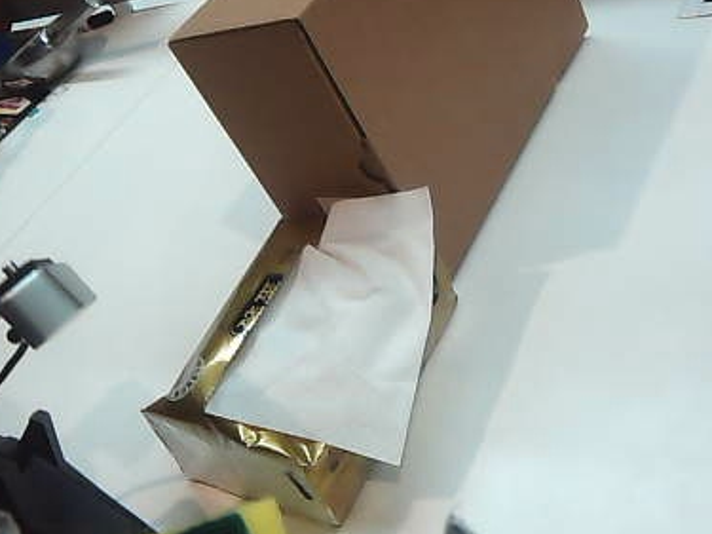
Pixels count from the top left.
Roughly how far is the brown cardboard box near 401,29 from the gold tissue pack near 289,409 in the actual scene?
approximately 18.7 centimetres
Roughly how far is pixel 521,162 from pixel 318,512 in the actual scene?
approximately 24.2 centimetres
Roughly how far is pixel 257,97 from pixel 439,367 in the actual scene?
approximately 16.0 centimetres
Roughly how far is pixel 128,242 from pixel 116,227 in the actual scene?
approximately 3.2 centimetres
